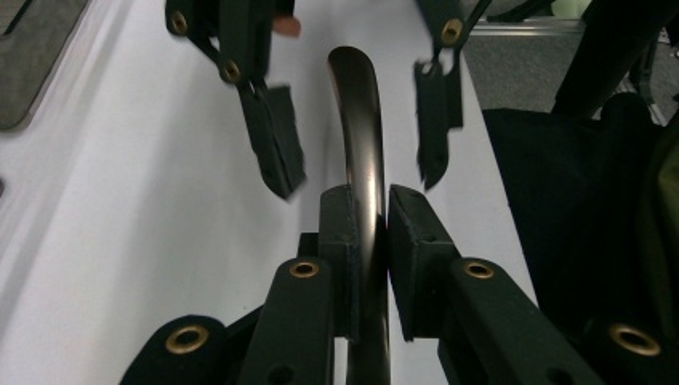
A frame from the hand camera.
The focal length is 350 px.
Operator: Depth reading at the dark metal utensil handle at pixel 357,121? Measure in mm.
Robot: 113
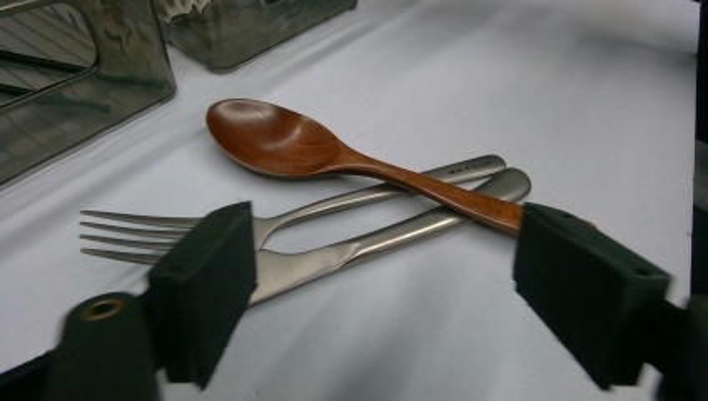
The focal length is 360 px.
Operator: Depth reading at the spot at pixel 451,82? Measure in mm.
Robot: 247
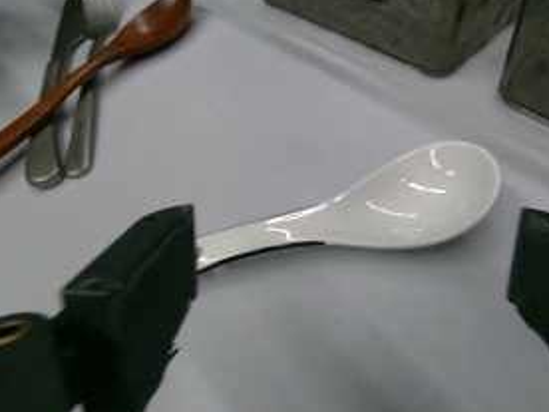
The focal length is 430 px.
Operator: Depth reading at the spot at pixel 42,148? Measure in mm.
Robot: 233
